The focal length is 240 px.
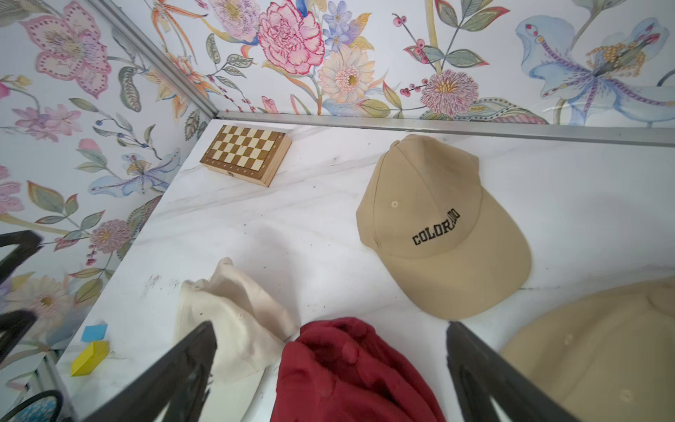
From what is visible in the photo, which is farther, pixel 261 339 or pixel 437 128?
pixel 437 128

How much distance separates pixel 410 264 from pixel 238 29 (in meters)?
0.522

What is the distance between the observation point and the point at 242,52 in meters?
0.521

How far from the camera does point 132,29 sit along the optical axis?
1.932 ft

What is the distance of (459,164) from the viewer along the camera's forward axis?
32.9 centimetres

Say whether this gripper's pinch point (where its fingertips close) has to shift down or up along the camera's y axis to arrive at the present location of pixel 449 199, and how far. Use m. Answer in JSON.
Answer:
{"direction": "up", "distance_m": 0.054}

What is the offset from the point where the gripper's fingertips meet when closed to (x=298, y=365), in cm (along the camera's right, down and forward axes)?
(-3.4, 10.9, 15.2)

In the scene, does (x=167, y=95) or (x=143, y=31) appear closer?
(x=143, y=31)

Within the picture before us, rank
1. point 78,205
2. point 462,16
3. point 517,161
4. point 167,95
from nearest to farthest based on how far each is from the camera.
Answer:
point 462,16, point 517,161, point 78,205, point 167,95

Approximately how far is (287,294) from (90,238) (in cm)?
60.6

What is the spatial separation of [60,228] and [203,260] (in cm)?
39.3

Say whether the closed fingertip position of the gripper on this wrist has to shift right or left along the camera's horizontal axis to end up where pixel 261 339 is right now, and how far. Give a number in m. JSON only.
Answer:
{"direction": "left", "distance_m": 0.093}

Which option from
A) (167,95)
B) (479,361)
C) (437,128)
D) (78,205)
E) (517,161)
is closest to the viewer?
(479,361)

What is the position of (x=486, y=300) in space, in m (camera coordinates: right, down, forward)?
(0.185, 0.107, 0.277)

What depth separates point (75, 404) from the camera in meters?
0.484

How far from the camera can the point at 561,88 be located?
339 millimetres

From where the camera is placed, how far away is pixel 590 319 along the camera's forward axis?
200mm

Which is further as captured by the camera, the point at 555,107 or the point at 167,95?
the point at 167,95

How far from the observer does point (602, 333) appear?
18.7 centimetres

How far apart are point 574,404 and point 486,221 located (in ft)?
0.584

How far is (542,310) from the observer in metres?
0.271

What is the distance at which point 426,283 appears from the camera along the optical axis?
0.314 m

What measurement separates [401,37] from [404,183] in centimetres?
23.0

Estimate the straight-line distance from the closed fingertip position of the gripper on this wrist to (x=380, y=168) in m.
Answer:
0.236

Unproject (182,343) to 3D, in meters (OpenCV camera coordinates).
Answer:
(-0.049, 0.044, 0.079)

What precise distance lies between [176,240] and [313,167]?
0.382 metres

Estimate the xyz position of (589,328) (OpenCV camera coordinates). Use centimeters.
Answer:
(21.7, 9.9, 19.8)
